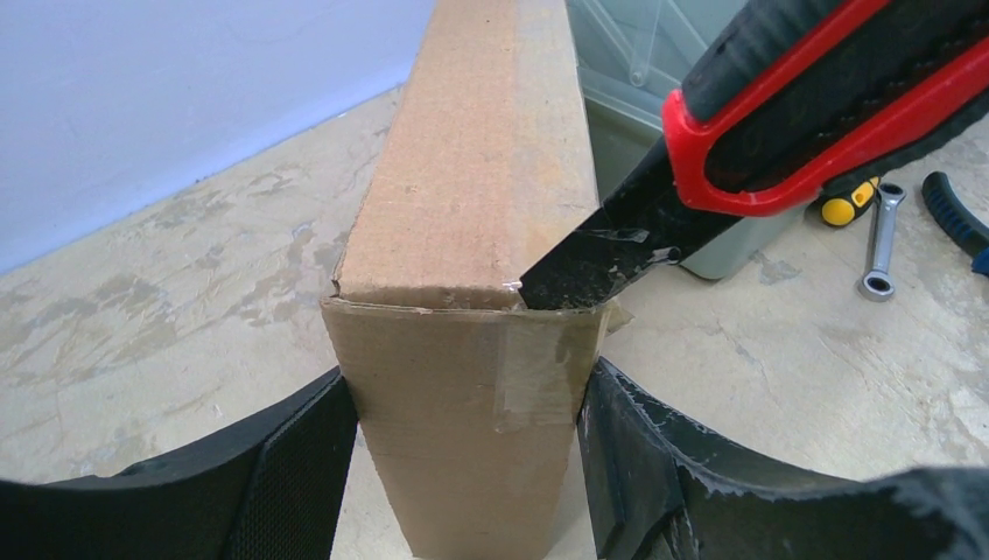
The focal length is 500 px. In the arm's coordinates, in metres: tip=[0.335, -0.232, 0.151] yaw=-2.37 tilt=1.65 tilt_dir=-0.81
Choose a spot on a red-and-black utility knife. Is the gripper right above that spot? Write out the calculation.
Red-and-black utility knife: pixel (835, 86)
Going straight down, the gripper lands at: (475, 366)
Offset right in the image ≈ 0.060 m
Offset up in the image ≈ -0.025 m, ignoring height (the point only appears above the landing spot because of the viewpoint)
Image right, in the arm's axes = (cos(yaw), sin(yaw)) = (cos(-2.37), sin(-2.37)) = (-0.717, -0.697)
Image up, in the arm's axes = (-sin(yaw), cos(yaw)) = (0.697, -0.717)
Move = offset right × image right + offset up × image up = 0.060 × (-0.717, -0.697) + (-0.025) × (0.697, -0.717) = (-0.060, -0.024) m
New position = tip + move = (0.335, -0.232) + (-0.060, -0.024) = (0.275, -0.256) m
Length of the move = √((-0.060)² + (-0.024)²) = 0.065 m
Lined up (within 0.02 m)? 0.065 ≥ 0.02, so no
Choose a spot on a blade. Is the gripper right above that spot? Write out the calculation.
Blade: pixel (644, 232)
Going straight down, the gripper lands at: (475, 366)
Offset right in the image ≈ 0.038 m
Offset up in the image ≈ -0.019 m, ignoring height (the point only appears above the landing spot because of the viewpoint)
Image right, in the arm's axes = (cos(yaw), sin(yaw)) = (cos(-2.37), sin(-2.37)) = (-0.717, -0.697)
Image up, in the arm's axes = (-sin(yaw), cos(yaw)) = (0.697, -0.717)
Move = offset right × image right + offset up × image up = 0.038 × (-0.717, -0.697) + (-0.019) × (0.697, -0.717) = (-0.040, -0.013) m
New position = tip + move = (0.335, -0.232) + (-0.040, -0.013) = (0.295, -0.245) m
Length of the move = √((-0.040)² + (-0.013)²) = 0.042 m
Lined up (within 0.02 m)? 0.042 ≥ 0.02, so no
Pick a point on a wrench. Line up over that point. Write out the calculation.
Wrench: pixel (877, 288)
Going straight down, the gripper lands at: (475, 366)
Offset right in the image ≈ 0.255 m
Offset up in the image ≈ 0.150 m
Image right, in the arm's axes = (cos(yaw), sin(yaw)) = (cos(-2.37), sin(-2.37)) = (-0.717, -0.697)
Image up, in the arm's axes = (-sin(yaw), cos(yaw)) = (0.697, -0.717)
Move = offset right × image right + offset up × image up = 0.255 × (-0.717, -0.697) + 0.150 × (0.697, -0.717) = (-0.078, -0.285) m
New position = tip + move = (0.335, -0.232) + (-0.078, -0.285) = (0.257, -0.517) m
Length of the move = √((-0.078)² + (-0.285)²) = 0.295 m
Lined up before the move (within 0.02 m)? 0.295 ≥ 0.02, so no
